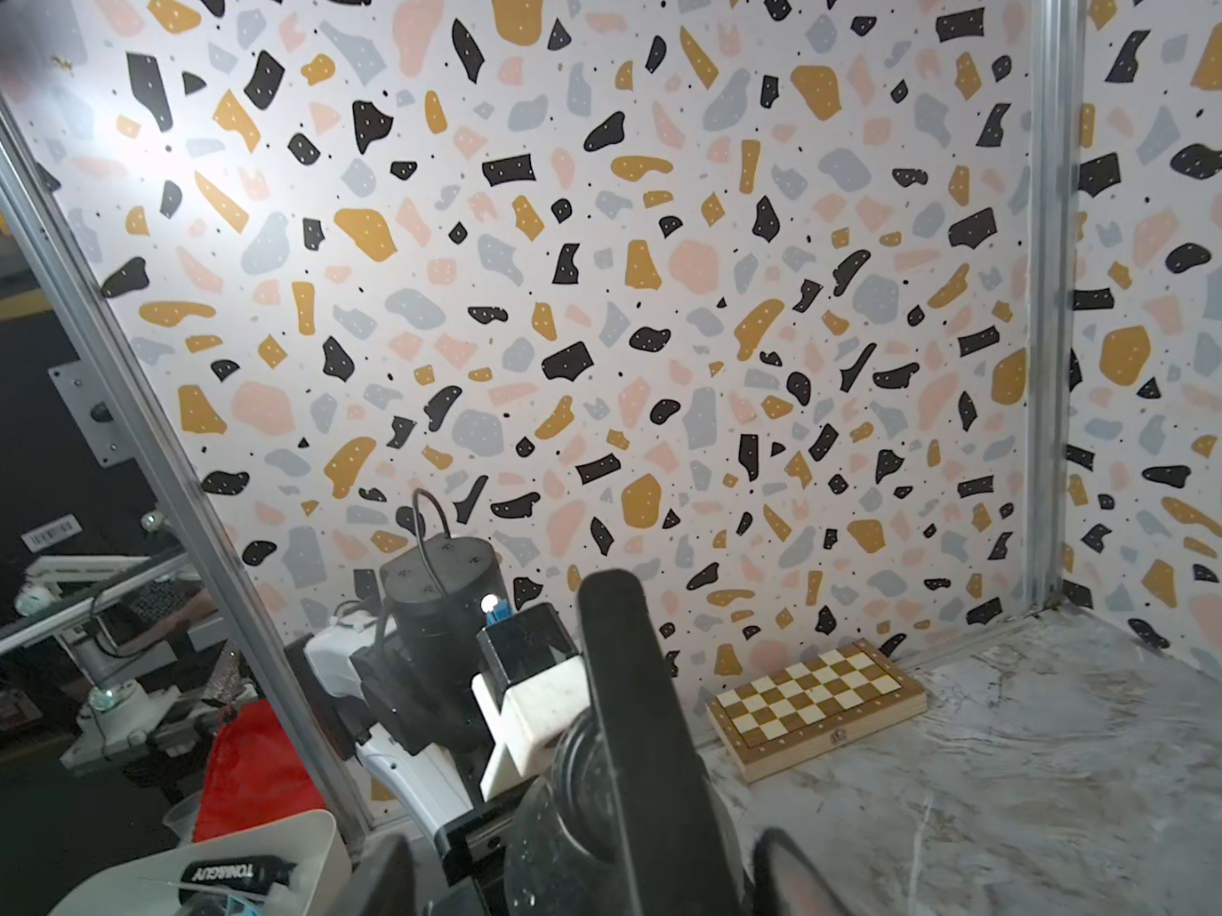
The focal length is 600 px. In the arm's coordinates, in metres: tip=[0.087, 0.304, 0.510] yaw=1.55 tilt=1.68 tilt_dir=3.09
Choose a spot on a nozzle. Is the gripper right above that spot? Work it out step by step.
Nozzle: pixel (539, 719)
Spot straight below the gripper: below the image
Error right in the image ~ -0.027 m
Error up in the image ~ 0.095 m
Image right, in the arm's axes = (cos(yaw), sin(yaw)) = (cos(1.55), sin(1.55)) = (0.021, 1.000)
Image up, in the arm's axes = (-sin(yaw), cos(yaw)) = (-1.000, 0.021)
Move = error right * image right + error up * image up = -0.027 * (0.021, 1.000) + 0.095 * (-1.000, 0.021) = (-0.096, -0.025) m
Goal = tip + move = (0.087, 0.304) + (-0.096, -0.025) = (-0.009, 0.279) m
Length of the move = sqrt((-0.096)**2 + (-0.025)**2) = 0.099 m
Lined up (within 0.02 m)? 0.099 >= 0.02, so no
